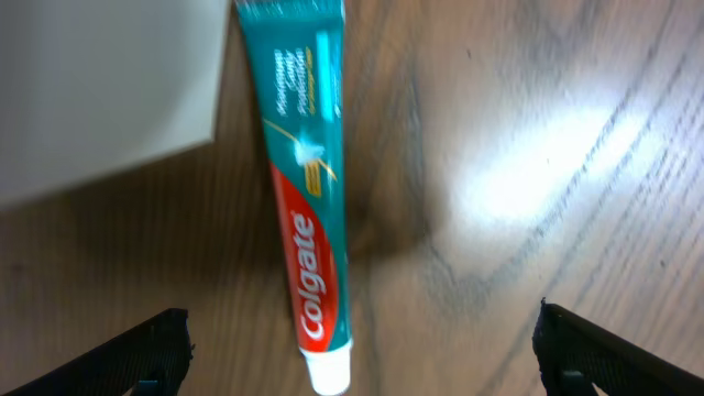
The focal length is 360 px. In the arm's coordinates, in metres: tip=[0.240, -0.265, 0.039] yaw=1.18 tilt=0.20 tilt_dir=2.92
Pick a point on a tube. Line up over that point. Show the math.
Tube: at (292, 28)
Where the gripper would land: (356, 252)
Gap right in the image ≈ -0.021 m
Gap up in the image ≈ 0.080 m
Image right, in the arm's axes = (cos(yaw), sin(yaw)) = (cos(1.18), sin(1.18)) = (0.381, 0.925)
Image up, in the arm's axes = (-sin(yaw), cos(yaw)) = (-0.925, 0.381)
Move = gap right × image right + gap up × image up = -0.021 × (0.381, 0.925) + 0.080 × (-0.925, 0.381) = (-0.082, 0.011) m
Goal = tip + move = (0.240, -0.265) + (-0.082, 0.011) = (0.158, -0.254) m
Length of the move = √((-0.082)² + 0.011²) = 0.083 m
Lined up before moving (within 0.02 m)? 0.083 ≥ 0.02, so no
